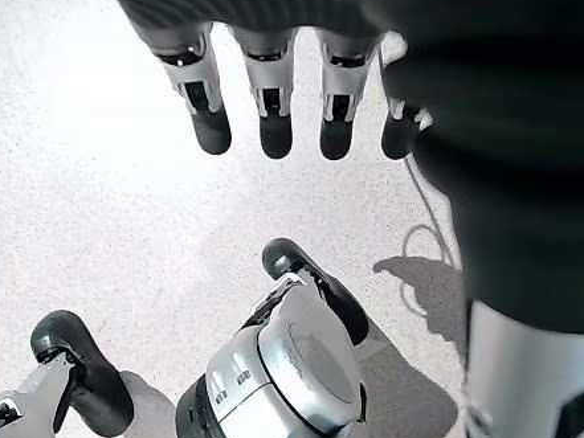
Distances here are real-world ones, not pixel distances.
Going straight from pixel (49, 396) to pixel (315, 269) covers thirty-six centimetres.
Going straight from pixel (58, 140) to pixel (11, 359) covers thirty-three centimetres.
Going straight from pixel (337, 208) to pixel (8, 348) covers fifty-three centimetres.
